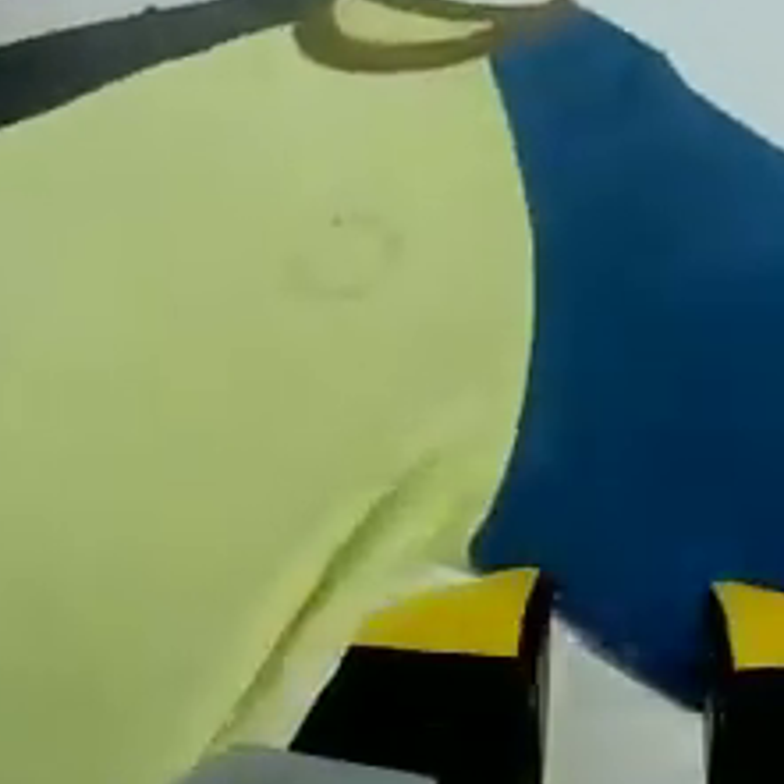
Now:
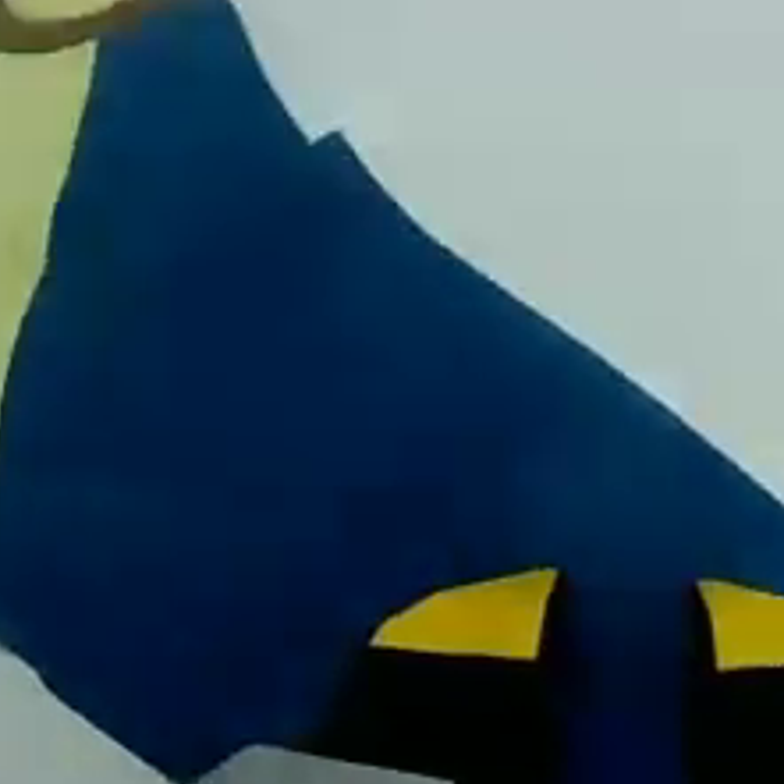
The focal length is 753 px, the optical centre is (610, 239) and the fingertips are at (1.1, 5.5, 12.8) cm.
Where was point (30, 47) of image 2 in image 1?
[394, 67]
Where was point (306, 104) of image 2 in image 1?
[754, 116]
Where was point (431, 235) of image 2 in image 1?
out of view
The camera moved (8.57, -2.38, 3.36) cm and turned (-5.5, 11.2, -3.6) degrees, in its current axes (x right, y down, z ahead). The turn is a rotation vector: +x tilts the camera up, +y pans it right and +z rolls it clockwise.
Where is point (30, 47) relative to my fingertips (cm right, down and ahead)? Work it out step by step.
Match in image 1: (394, 67)
Lens distortion: too large to triangulate
Estimated depth ≈ 20.5 cm
Right of the camera ≈ -21.0 cm
Down from the camera ≈ -6.9 cm
From the fingertips = (right, down, depth) - fingertips = (-21.0, -6.9, 20.5) - (1.1, 5.5, 12.8) = (-22.1, -12.4, 7.7) cm
Would the fingertips close on that exact spot? no
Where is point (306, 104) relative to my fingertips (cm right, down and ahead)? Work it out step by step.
Match in image 1: (754, 116)
Lens distortion: too large to triangulate
Estimated depth ≈ 20.1 cm
Right of the camera ≈ -8.7 cm
Down from the camera ≈ -3.9 cm
From the fingertips = (right, down, depth) - fingertips = (-8.7, -3.9, 20.1) - (1.1, 5.5, 12.8) = (-9.8, -9.4, 7.3) cm
Would the fingertips close on that exact spot? no
